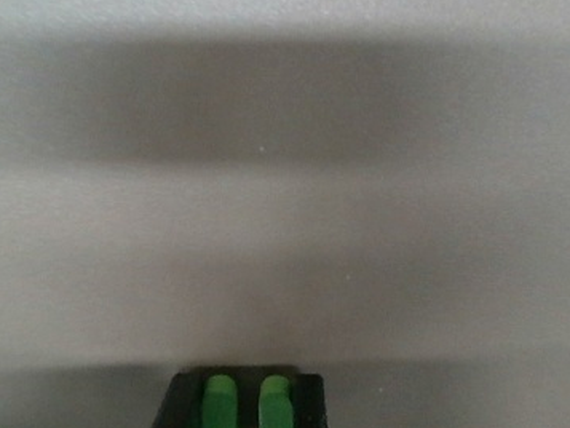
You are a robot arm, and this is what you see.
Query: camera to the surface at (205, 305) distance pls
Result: Roughly 15.4 centimeters.
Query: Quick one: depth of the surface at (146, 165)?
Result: Roughly 14.2 centimeters.
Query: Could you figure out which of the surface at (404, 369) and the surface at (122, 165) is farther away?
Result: The surface at (404, 369).
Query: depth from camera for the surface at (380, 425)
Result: Roughly 16.9 centimeters.
